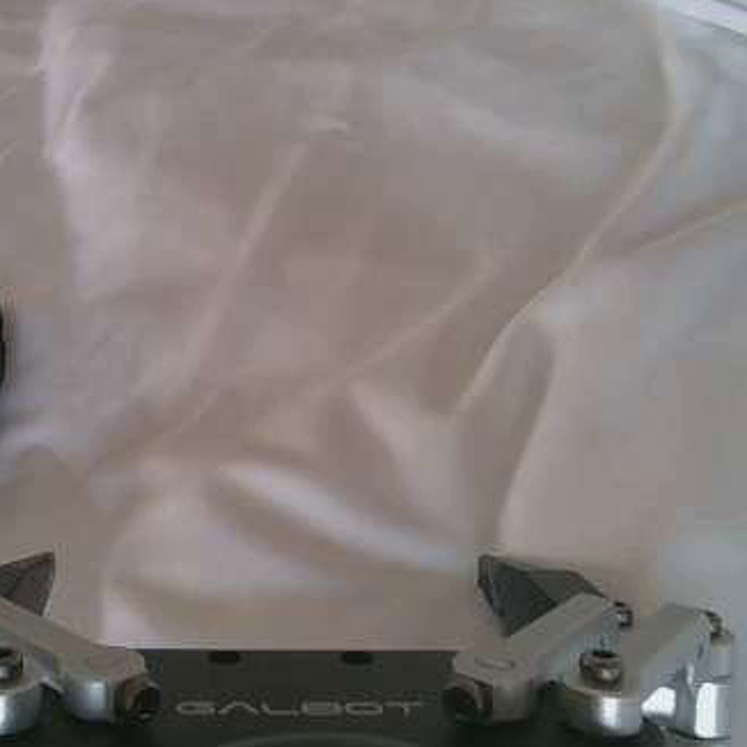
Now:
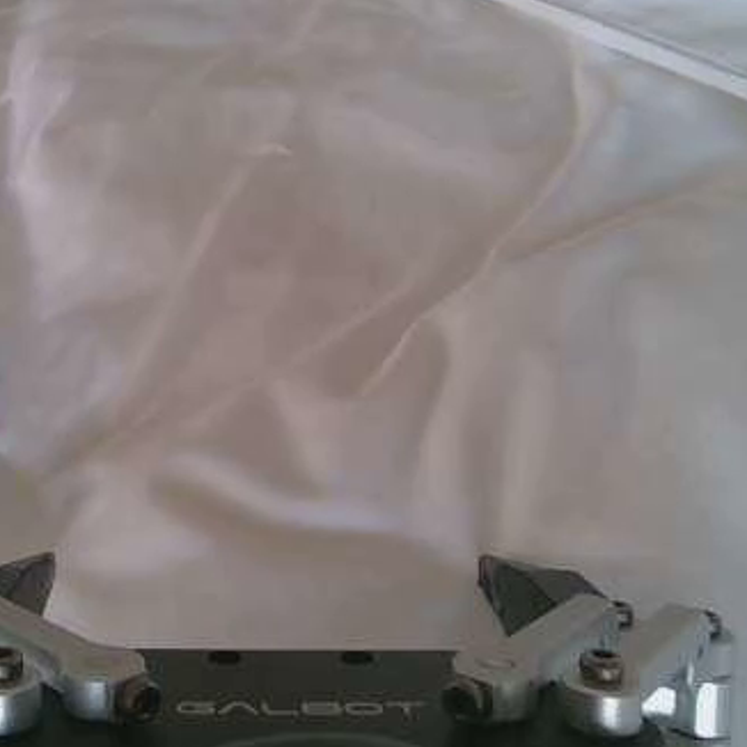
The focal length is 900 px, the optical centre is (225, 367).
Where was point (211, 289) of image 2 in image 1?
[271, 273]
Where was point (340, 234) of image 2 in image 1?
[411, 217]
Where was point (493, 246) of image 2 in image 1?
[587, 233]
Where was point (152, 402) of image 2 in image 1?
[209, 393]
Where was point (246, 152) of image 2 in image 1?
[302, 127]
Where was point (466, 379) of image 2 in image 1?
[571, 380]
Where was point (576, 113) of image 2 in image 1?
[669, 91]
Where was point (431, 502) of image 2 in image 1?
[541, 519]
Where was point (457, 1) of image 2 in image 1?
out of view
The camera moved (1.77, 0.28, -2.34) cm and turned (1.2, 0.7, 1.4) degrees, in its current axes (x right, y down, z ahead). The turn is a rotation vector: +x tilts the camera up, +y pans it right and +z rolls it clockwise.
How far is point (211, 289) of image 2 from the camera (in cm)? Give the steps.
In image 1: (271, 273)
Lens distortion: small
Corrected for the turn = (271, 273) rotated by (-1.2, -0.7, -1.4) degrees = (258, 291)
Disparity in x = 258 - 211 = 47 px
Pixels from centre = 258 - 225 = 33 px
Depth = (focal length * move right - pixels from centre * move ahead) / disparity = (900 * 1.77 - 33 * (-2.34)) / 47 = (1593 - (-77.22)) / 47 = 1670.22 / 47 = 35.5 cm
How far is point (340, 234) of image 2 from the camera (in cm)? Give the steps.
In image 1: (411, 217)
Lens distortion: small
Corrected for the turn = (411, 217) rotated by (-1.2, -0.7, -1.4) degrees = (396, 232)
Disparity in x = 396 - 340 = 56 px
Pixels from centre = 396 - 225 = 171 px
Depth = (focal length * move right - pixels from centre * move ahead) / disparity = (900 * 1.77 - 171 * (-2.34)) / 56 = (1593 - (-400.14)) / 56 = 1993.14 / 56 = 35.6 cm
